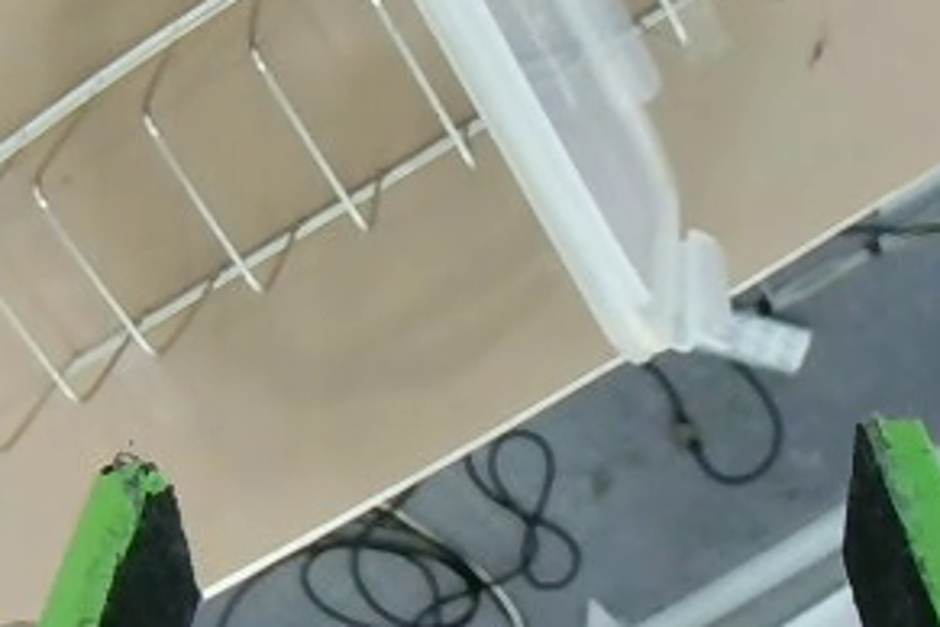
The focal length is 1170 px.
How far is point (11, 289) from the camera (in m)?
0.433
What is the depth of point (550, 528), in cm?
152.7
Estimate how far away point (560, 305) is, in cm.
45.6
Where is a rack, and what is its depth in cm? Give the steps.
Pixel: (243, 263)
Edges: (96, 71), (226, 287)
Size in pixels = √((226 - 96)² + (287 - 71)²) = 252 px
Physical size ≈ 9.6 cm
Distance from the camera = focal length × physical size / size in pixels = 1170 × 9.6 / 252 = 44.6 cm
